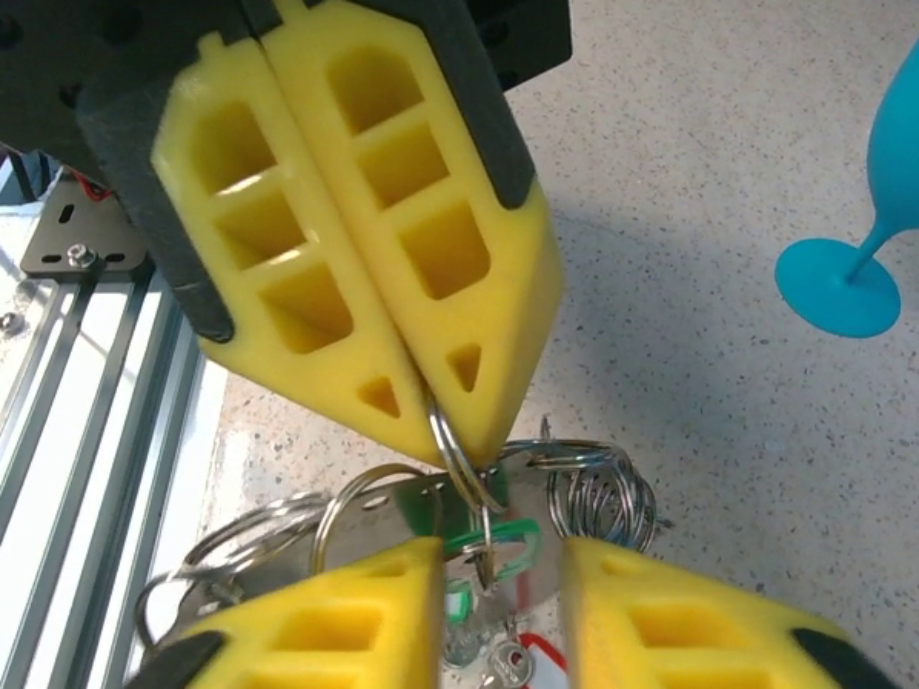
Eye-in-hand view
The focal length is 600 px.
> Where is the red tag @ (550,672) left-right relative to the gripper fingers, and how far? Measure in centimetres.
right 2.2
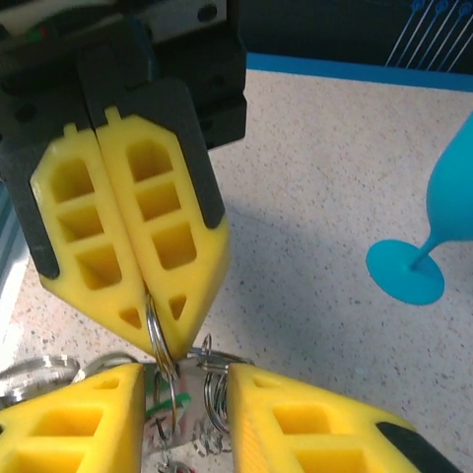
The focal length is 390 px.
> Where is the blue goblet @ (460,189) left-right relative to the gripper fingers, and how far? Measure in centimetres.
right 19.1
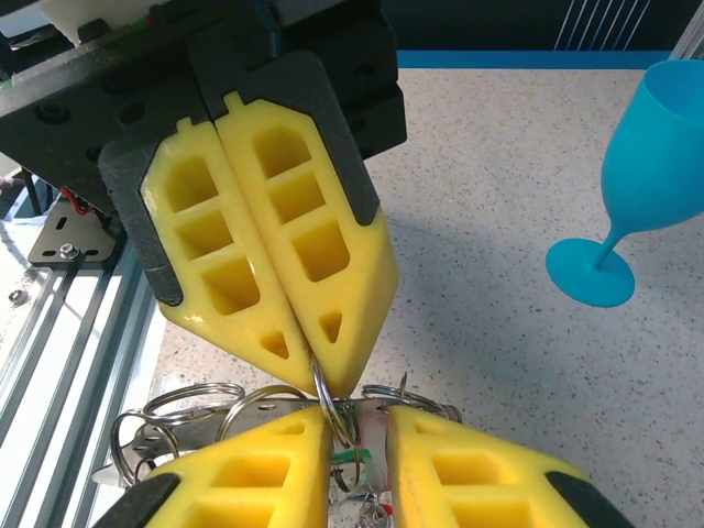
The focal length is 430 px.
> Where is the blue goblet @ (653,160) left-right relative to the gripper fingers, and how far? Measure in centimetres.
right 17.5
